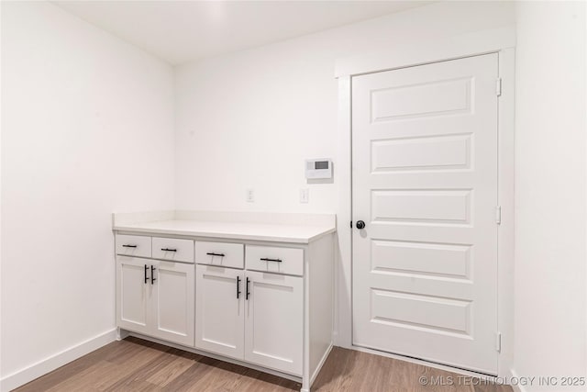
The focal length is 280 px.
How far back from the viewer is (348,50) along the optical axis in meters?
2.14

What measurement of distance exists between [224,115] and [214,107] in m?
0.14

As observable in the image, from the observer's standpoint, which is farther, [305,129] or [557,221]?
[305,129]

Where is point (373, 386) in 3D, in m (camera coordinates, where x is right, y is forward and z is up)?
(0.48, 1.70, -1.14)

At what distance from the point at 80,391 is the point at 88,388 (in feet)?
0.13

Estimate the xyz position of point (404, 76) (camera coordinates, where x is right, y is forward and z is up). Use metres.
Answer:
(0.77, 1.96, 0.82)

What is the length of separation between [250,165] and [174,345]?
153 cm

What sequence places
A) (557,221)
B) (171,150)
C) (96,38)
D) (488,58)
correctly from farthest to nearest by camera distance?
(171,150)
(96,38)
(488,58)
(557,221)

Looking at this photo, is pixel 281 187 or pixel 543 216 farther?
pixel 281 187

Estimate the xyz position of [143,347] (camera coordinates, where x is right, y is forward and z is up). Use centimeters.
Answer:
(-115, 217, -116)

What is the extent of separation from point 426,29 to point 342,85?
0.64 meters

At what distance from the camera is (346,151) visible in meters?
2.11

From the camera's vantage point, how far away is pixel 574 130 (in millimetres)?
1089

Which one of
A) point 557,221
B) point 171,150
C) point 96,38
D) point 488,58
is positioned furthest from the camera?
point 171,150

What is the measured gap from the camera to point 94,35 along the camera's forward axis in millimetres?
2152

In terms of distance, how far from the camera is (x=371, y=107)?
206 centimetres

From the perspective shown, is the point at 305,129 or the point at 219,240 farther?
the point at 305,129

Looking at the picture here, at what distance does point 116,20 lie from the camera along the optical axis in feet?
6.89

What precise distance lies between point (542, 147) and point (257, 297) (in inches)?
67.7

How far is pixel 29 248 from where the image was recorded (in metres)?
1.79

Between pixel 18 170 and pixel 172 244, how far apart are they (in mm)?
1003

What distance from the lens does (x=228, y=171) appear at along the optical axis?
260 cm

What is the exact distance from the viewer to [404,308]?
6.46ft
